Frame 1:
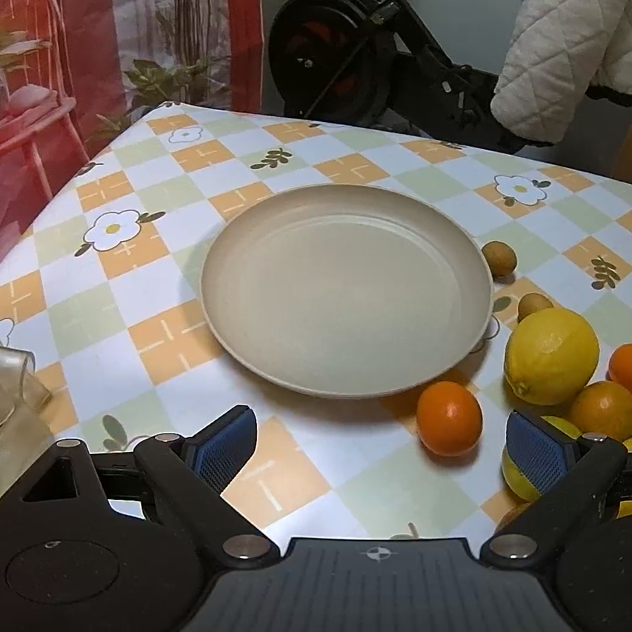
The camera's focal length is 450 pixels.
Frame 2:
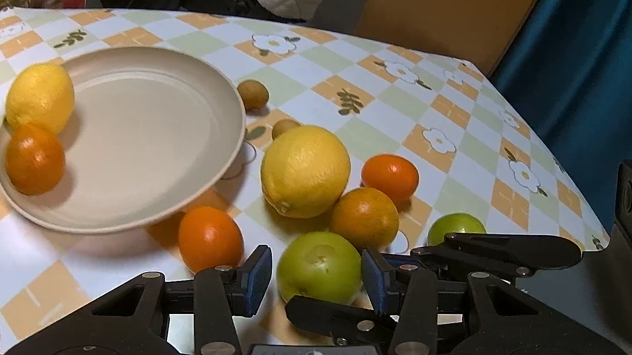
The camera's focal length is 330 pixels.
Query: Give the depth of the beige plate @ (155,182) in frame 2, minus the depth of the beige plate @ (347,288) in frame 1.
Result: -4.5 inches
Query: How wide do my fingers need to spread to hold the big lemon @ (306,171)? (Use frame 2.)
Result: 2.2 inches
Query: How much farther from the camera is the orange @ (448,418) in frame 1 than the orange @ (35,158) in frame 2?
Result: 3.3 inches
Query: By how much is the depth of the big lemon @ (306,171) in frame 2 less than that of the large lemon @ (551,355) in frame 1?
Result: 1.9 inches
